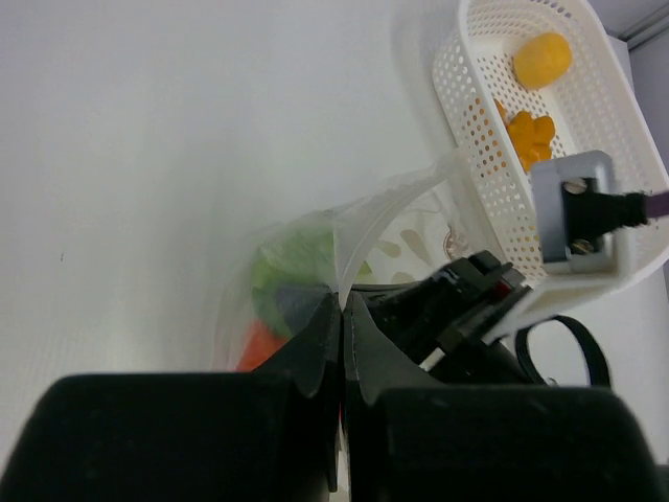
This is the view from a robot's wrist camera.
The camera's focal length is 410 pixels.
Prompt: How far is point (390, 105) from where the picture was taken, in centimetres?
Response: 44.9

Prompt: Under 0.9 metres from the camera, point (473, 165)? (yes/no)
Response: yes

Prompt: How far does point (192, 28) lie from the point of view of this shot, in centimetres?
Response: 37.7

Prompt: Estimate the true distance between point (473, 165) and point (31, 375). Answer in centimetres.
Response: 44.1

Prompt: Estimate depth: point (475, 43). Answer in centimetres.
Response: 50.7

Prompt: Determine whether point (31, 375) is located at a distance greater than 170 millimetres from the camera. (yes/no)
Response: yes

